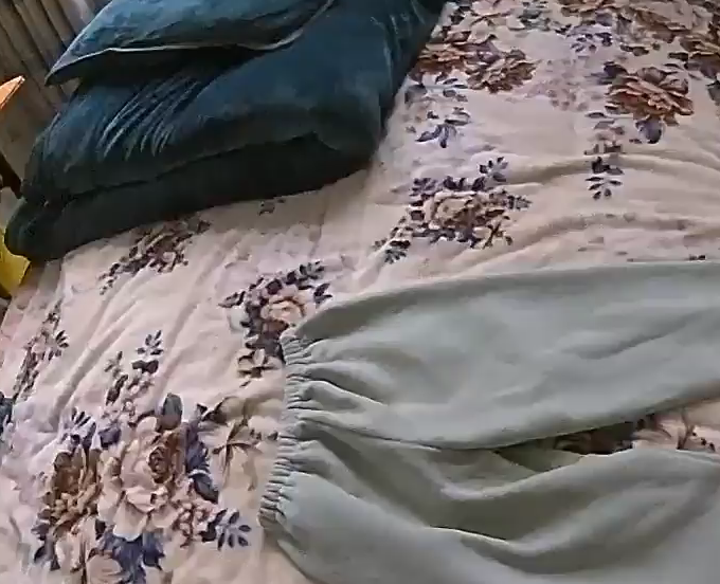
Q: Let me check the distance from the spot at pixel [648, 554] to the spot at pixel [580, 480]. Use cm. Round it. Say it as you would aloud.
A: eleven centimetres
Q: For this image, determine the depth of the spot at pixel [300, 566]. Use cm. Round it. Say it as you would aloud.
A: seventy-two centimetres
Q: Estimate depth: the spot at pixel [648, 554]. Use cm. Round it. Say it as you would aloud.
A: sixty centimetres
